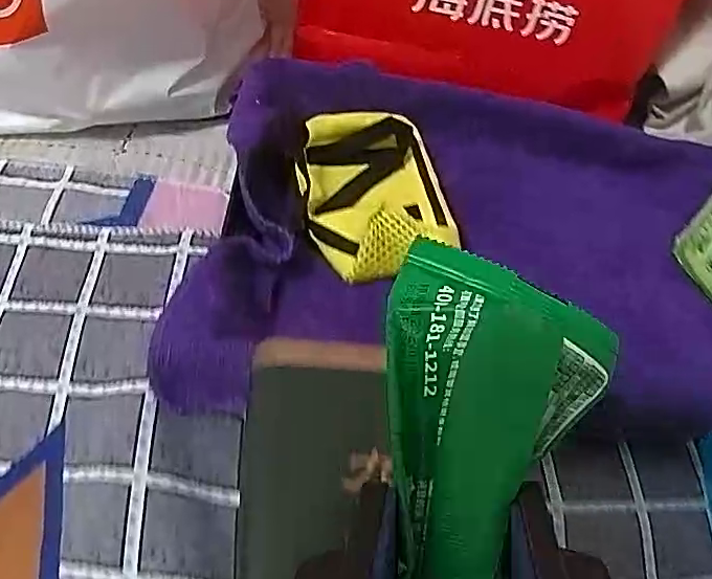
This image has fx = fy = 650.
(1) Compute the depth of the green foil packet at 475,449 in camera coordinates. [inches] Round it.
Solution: 4 in
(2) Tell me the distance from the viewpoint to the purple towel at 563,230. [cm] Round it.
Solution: 36 cm
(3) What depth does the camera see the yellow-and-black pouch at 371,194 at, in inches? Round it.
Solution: 13 in
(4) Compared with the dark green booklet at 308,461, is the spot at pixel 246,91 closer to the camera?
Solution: No
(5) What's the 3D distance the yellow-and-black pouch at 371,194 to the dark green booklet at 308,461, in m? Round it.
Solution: 0.17 m
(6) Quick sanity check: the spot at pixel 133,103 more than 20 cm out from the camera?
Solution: Yes
